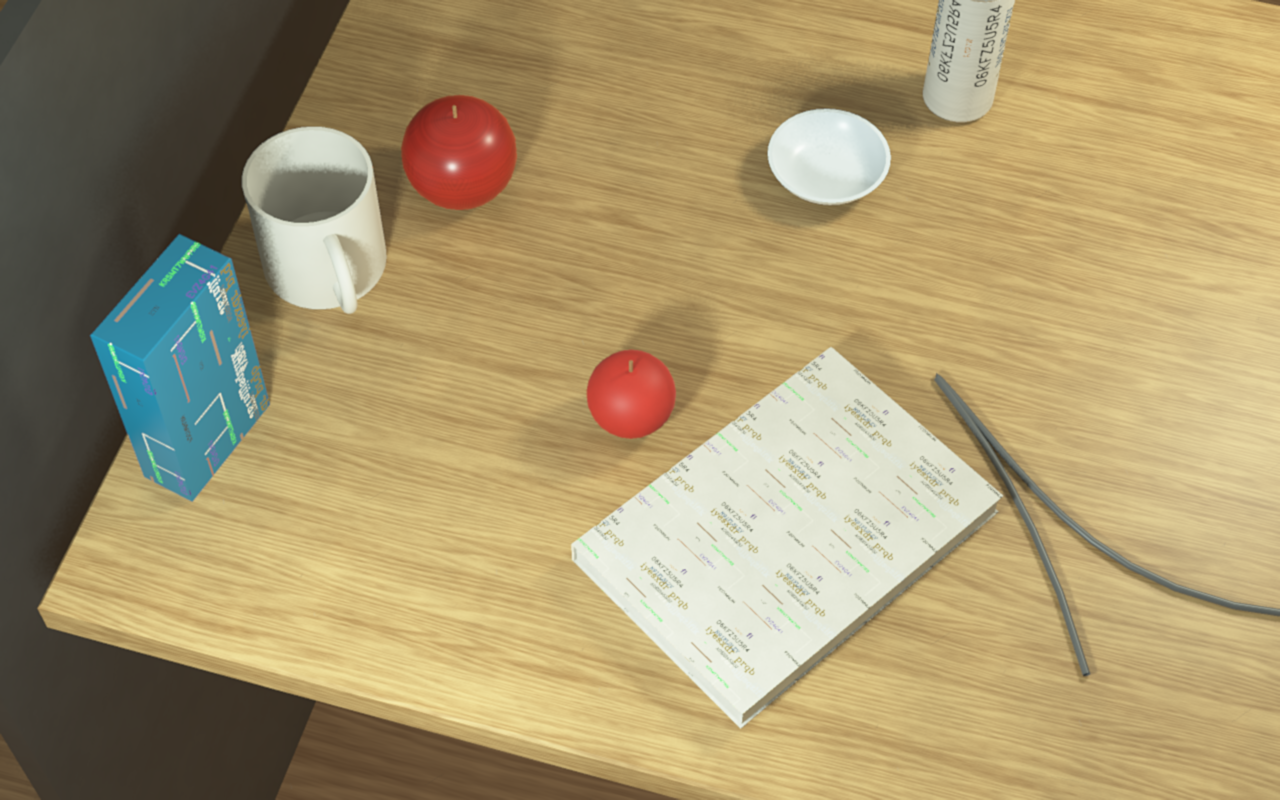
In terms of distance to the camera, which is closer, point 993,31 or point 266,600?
point 266,600

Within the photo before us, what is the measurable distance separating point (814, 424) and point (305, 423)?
0.343 metres

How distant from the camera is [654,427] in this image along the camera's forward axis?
1.351 meters

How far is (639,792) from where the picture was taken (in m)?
2.161

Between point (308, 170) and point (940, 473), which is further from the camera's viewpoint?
point (308, 170)

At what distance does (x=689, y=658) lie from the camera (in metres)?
1.262

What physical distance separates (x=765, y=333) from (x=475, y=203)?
0.746ft

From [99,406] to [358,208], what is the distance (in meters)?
0.266

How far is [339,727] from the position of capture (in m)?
2.202

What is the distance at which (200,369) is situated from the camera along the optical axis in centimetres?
128.1

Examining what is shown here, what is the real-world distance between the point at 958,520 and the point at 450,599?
331mm

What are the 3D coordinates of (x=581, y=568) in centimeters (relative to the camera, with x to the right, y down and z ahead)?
(-3.8, 10.9, 132.0)

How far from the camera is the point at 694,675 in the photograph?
1.275m

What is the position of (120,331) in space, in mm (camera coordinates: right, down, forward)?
(-311, -41, 1225)

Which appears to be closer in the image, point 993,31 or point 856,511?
point 856,511

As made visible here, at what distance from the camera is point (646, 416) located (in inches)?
52.75

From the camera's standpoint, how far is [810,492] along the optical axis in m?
1.329
